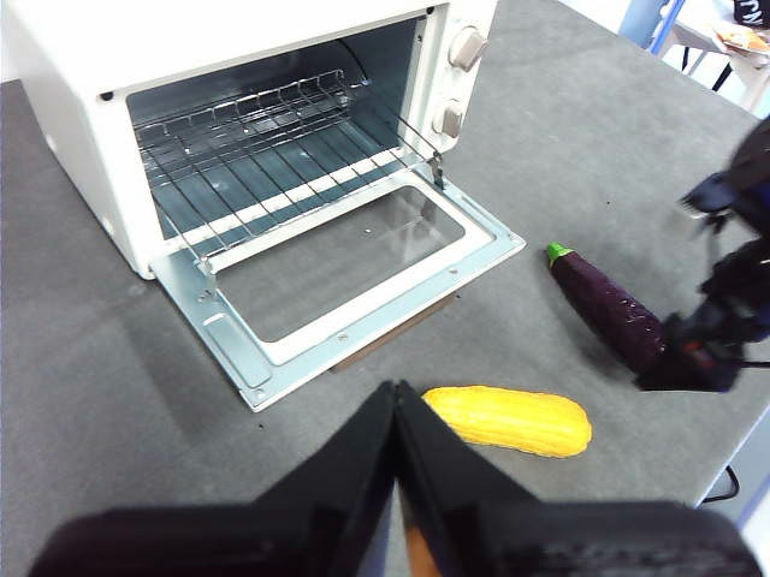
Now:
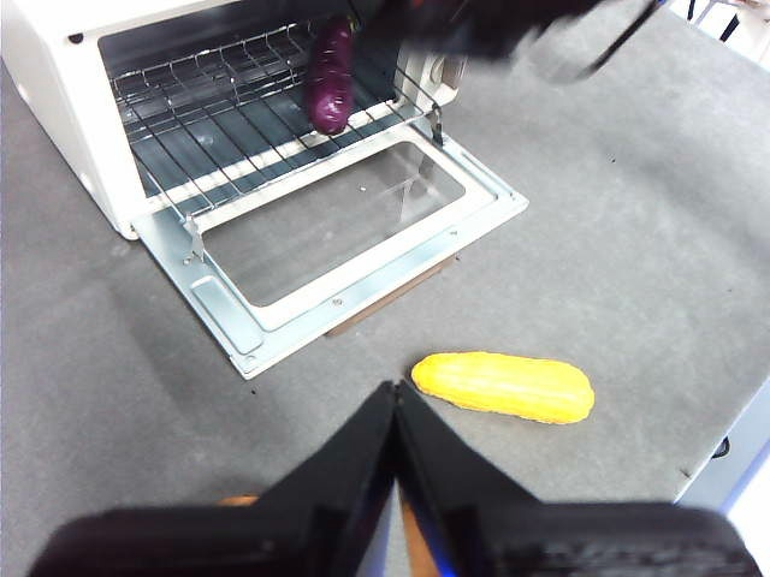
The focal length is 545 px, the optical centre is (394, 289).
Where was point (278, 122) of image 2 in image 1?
[288, 168]
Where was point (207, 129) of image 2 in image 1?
[222, 175]
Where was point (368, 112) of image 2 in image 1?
[373, 159]
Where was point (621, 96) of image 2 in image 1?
[614, 142]
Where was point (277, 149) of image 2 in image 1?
[287, 194]
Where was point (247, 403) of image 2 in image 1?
[254, 436]
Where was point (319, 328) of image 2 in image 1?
[325, 363]
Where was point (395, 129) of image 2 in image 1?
[398, 174]
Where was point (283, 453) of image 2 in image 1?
hidden
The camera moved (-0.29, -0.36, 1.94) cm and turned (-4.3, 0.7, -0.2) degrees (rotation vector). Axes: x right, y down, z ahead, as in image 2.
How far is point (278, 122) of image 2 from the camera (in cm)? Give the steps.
In image 1: (288, 168)
Lens distortion: small
With the camera's turn undone = (288, 168) rotated by (4.3, -0.7, 0.2) degrees = (279, 124)
Parallax in y = 124 − 122 = 2 px, too small to triangulate
Estimated depth ≈ 54.1 cm
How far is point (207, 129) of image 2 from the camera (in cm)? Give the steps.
In image 1: (222, 175)
Lens distortion: small
With the camera's turn undone = (222, 175) rotated by (4.3, -0.7, 0.2) degrees = (212, 130)
Parallax in x = 212 − 207 = 5 px, too small to triangulate
Estimated depth ≈ 51.9 cm
